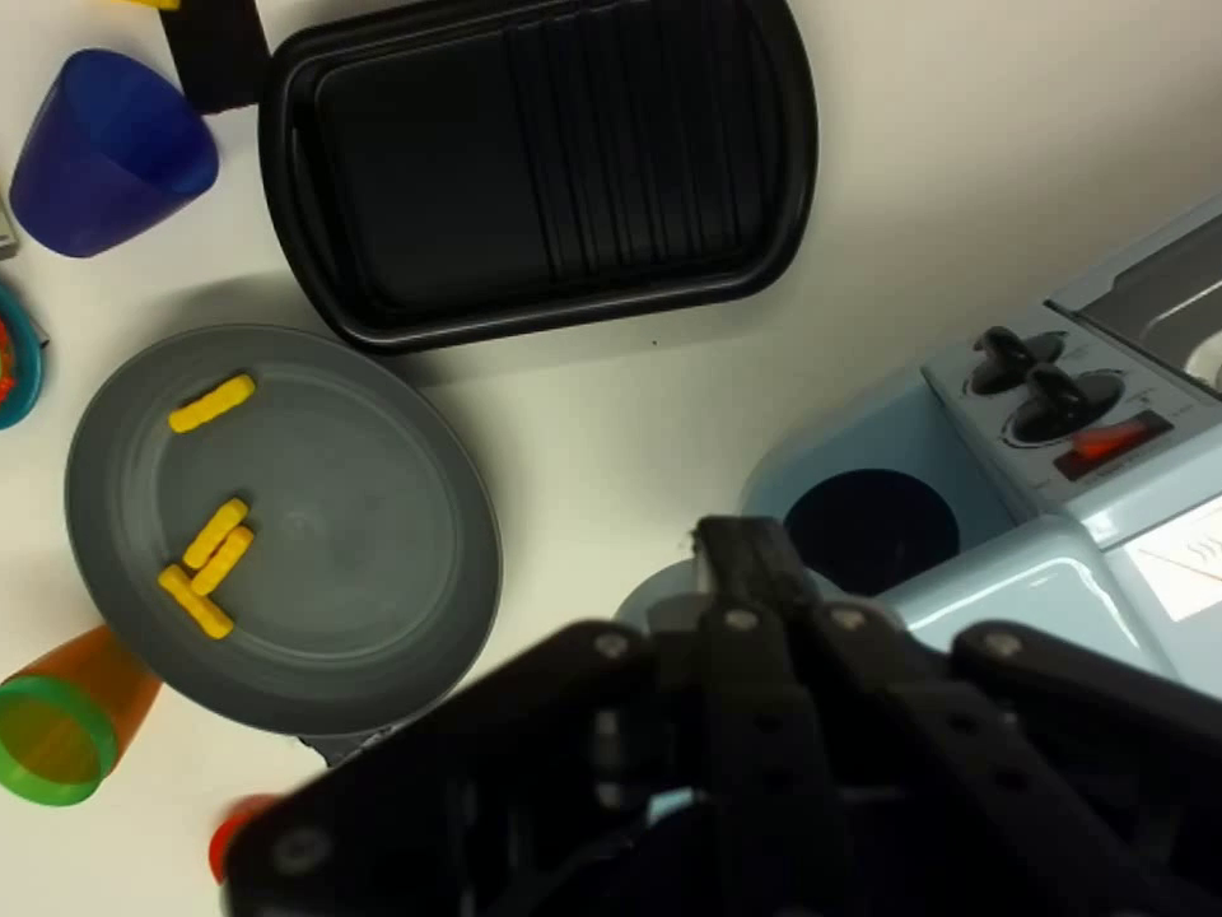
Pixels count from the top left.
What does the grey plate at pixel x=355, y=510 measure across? 0.261 meters
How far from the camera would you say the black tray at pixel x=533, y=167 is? 0.470 meters
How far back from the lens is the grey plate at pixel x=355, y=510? 0.553 meters
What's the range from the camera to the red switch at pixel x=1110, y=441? 0.297 meters
